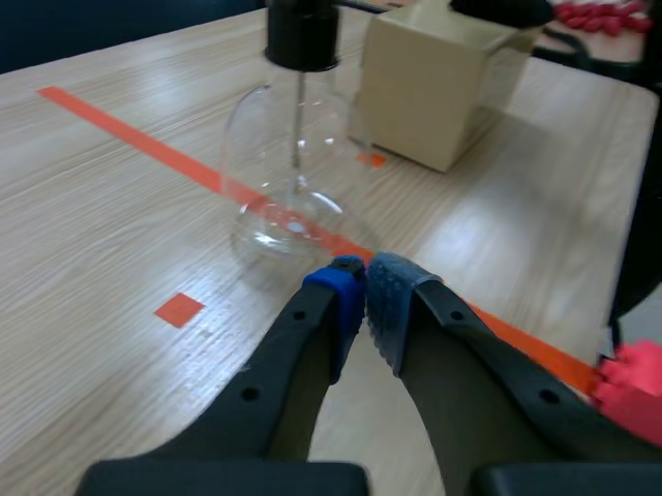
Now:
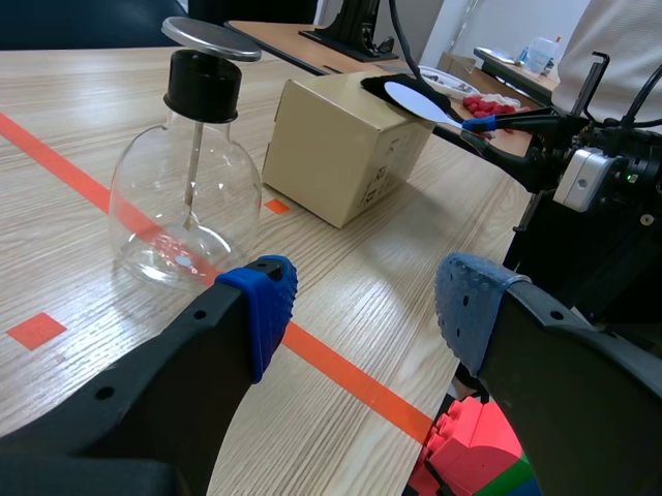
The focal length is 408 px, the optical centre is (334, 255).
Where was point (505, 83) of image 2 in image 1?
out of view
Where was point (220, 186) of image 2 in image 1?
[328, 141]
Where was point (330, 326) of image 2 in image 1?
[460, 278]
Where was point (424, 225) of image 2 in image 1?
[536, 157]
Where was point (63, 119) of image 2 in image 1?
[154, 106]
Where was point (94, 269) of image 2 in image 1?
[215, 246]
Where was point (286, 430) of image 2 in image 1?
hidden
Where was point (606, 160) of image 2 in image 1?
out of view
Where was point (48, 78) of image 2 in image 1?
[132, 70]
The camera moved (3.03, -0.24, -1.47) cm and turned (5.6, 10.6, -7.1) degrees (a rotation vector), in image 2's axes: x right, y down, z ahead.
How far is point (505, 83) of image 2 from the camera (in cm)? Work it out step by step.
In image 1: out of view, so can't triangulate
Estimated depth: about 176.7 cm
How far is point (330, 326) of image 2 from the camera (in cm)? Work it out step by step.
In image 1: (460, 278)
Lens distortion: small
Without the rotation = (460, 278) rotated by (-5.6, -10.6, 7.1) degrees = (376, 327)
Parallax in x = 376 - 330 = 46 px
Pixels from centre = 376 - 334 = 42 px
Depth = (focal length * move right - pixels from centre * move ahead) / parallax = (408 * 3.03 - 42 * (-1.47)) / 46 = (1236.24 - (-61.74)) / 46 = 1297.98 / 46 = 28.2 cm
